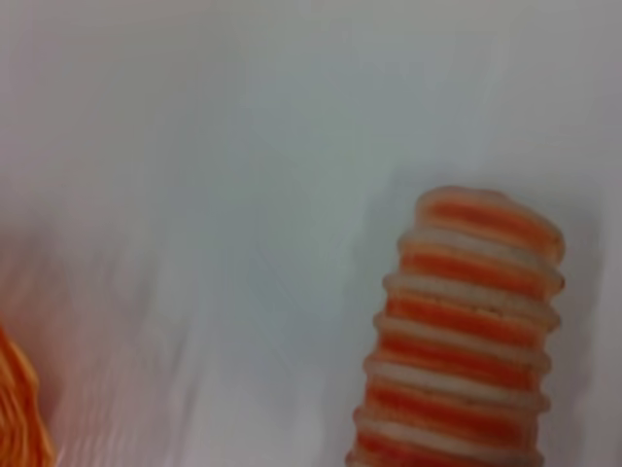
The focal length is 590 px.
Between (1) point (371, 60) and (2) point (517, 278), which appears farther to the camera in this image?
(1) point (371, 60)

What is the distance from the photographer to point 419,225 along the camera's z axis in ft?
0.719

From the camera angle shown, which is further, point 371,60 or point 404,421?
point 371,60

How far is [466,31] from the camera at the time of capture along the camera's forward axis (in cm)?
25.7

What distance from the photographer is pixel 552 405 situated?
21.7cm

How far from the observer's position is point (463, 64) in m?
0.254

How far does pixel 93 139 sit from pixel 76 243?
0.050 m

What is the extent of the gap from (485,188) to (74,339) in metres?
0.186

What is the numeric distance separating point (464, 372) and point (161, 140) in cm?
16.9

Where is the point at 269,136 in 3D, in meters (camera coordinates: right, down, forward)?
(-0.021, -0.044, 0.263)

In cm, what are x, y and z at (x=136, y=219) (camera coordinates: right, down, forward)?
(-8.1, -0.7, 26.5)

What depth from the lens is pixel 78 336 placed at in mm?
257

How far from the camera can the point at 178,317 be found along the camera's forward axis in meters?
0.251

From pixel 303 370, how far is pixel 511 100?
14.0 cm

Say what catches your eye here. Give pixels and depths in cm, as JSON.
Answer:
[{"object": "bread", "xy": [465, 330], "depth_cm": 19.5}]

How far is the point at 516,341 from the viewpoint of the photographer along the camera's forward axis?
0.195 m

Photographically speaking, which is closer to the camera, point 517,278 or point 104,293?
point 517,278

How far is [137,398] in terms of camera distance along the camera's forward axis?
0.245 m
